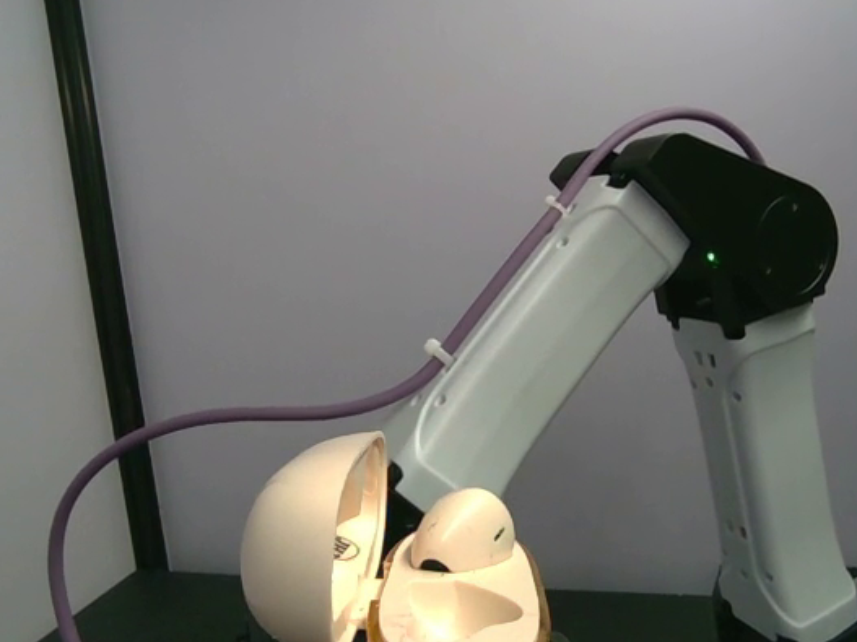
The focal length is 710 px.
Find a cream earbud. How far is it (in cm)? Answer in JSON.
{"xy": [465, 537], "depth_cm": 27.9}
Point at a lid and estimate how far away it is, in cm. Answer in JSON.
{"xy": [317, 517], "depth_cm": 27.0}
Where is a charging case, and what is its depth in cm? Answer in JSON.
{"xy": [446, 621], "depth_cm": 26.2}
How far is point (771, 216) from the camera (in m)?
0.34
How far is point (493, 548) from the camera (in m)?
0.28
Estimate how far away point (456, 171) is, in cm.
78.1
